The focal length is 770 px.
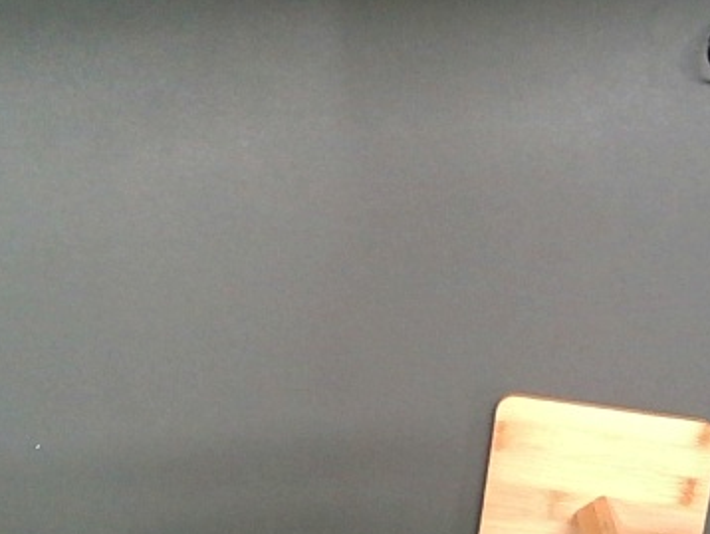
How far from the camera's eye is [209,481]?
602 millimetres

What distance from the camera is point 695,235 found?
52.5 centimetres

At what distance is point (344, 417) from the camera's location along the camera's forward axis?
57.9 centimetres

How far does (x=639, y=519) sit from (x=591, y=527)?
53 mm

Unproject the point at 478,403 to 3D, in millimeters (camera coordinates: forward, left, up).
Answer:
(560, -92, -102)

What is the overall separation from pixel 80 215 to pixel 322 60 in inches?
8.54

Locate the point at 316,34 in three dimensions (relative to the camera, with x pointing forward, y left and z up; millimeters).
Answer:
(565, 26, 166)

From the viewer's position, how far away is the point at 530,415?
54.4 centimetres

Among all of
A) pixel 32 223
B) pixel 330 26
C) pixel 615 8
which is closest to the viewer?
pixel 615 8

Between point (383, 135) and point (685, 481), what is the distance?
13.08 inches

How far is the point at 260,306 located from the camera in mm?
585

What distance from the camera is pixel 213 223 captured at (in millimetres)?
588

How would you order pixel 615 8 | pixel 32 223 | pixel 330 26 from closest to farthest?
1. pixel 615 8
2. pixel 330 26
3. pixel 32 223

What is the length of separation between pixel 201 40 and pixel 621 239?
336mm

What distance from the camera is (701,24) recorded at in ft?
1.695

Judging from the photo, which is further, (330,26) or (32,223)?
(32,223)

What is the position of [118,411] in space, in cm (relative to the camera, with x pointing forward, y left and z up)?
(61.1, 18.2, -11.3)

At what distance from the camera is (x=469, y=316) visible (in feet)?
1.829

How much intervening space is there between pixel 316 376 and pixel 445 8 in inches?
11.10

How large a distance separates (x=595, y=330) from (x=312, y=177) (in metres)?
0.235

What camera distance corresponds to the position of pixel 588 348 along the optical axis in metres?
0.543

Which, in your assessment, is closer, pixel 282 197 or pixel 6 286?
pixel 282 197
